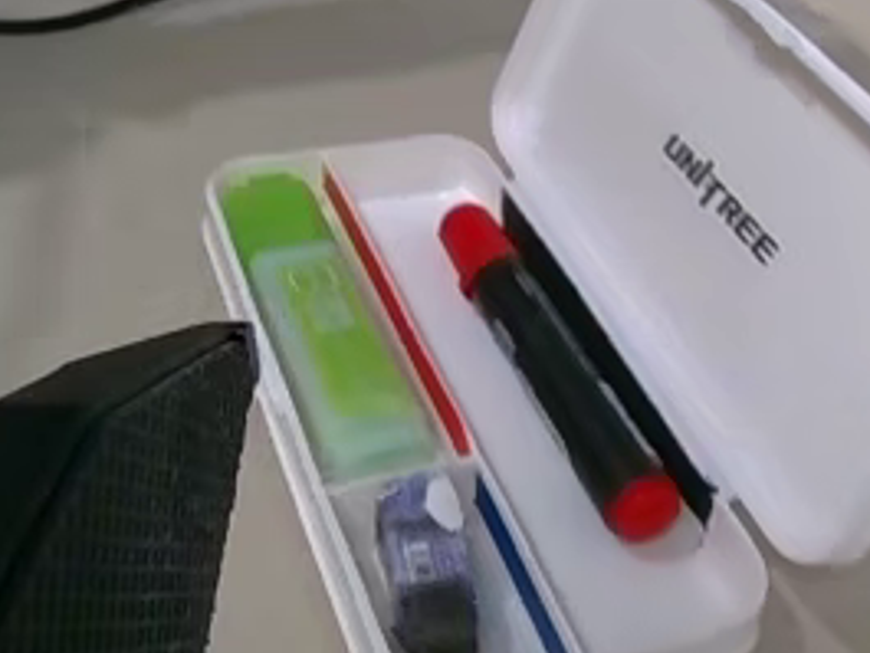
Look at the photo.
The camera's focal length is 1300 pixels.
Does the width of the green marker at [359, 408] exceed 58 millimetres? Answer: no
Tell me the distance from the viewpoint to the case. Give it in millimeters. Roughly is fine. Don't use digits. Answer: two hundred ninety-five millimetres
